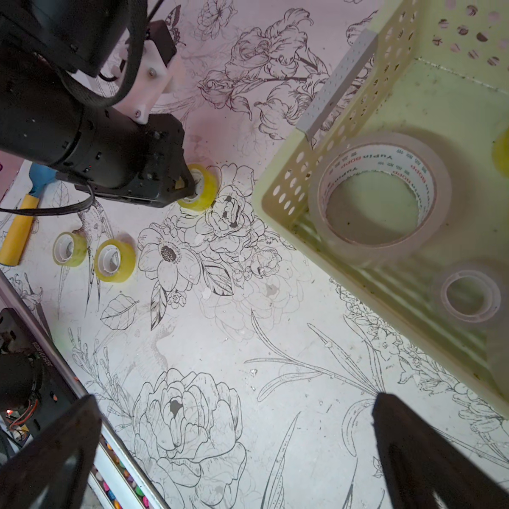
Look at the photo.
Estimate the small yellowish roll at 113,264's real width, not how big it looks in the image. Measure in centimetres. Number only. 5.2
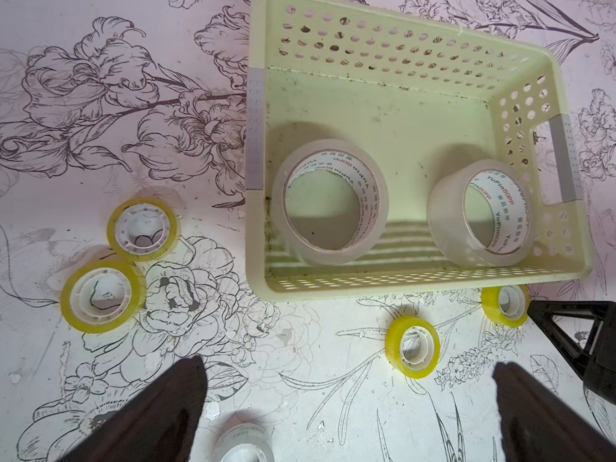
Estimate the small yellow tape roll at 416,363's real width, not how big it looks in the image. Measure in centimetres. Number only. 5.2
